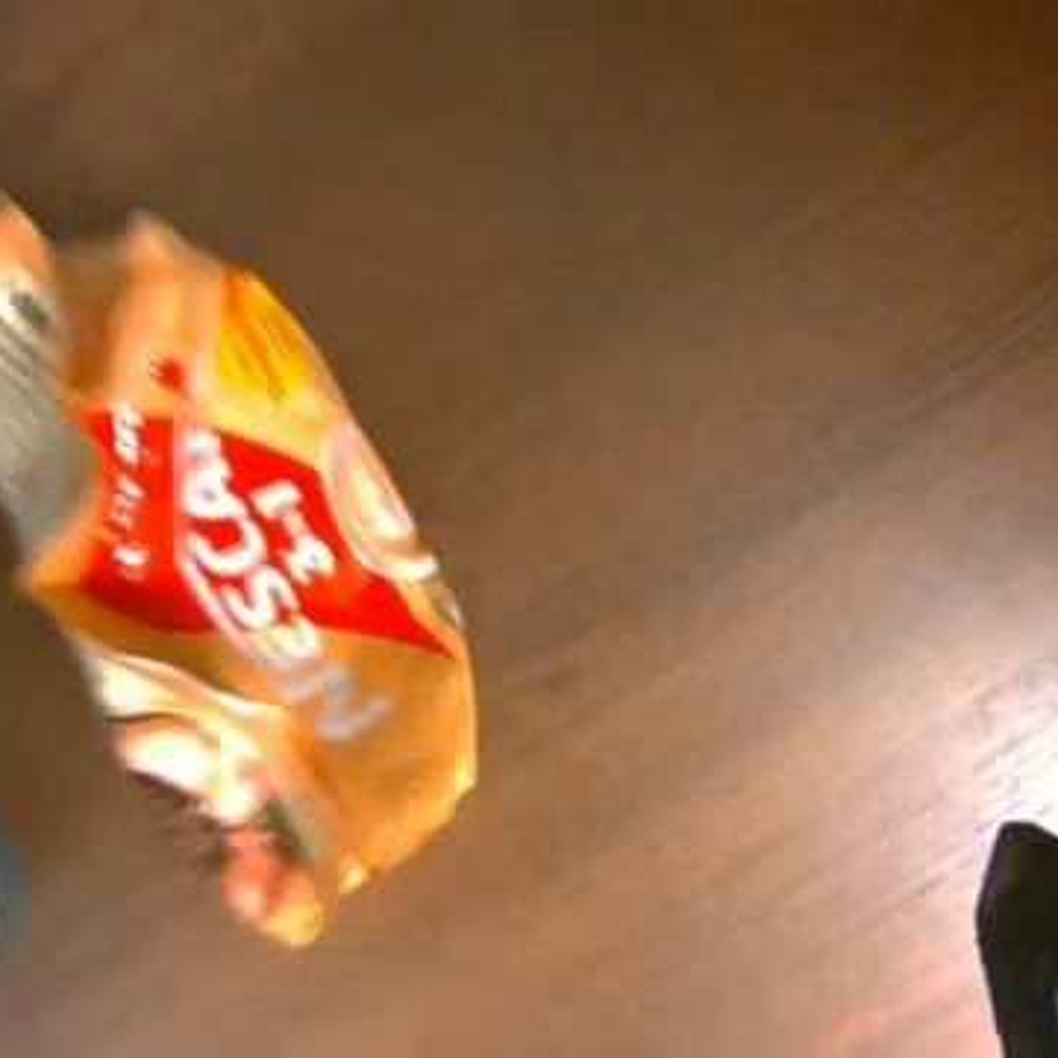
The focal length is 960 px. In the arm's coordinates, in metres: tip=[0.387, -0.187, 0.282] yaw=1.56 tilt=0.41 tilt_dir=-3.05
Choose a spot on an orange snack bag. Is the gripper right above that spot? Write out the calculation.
Orange snack bag: pixel (230, 568)
Going straight down, the gripper lands at: (531, 598)
Offset right in the picture ≈ -0.080 m
Offset up in the picture ≈ 0.020 m
Picture right, in the arm's axes = (cos(yaw), sin(yaw)) = (cos(1.56), sin(1.56)) = (0.011, 1.000)
Picture up, in the arm's axes = (-sin(yaw), cos(yaw)) = (-1.000, 0.011)
Move = offset right * picture right + offset up * picture up = -0.080 * (0.011, 1.000) + 0.020 * (-1.000, 0.011) = (-0.021, -0.080) m
Target = tip + move = (0.387, -0.187) + (-0.021, -0.080) = (0.366, -0.267) m
Length of the move = sqrt((-0.021)^2 + (-0.080)^2) = 0.083 m
Lined up (within 0.02 m)? 0.083 >= 0.02, so no
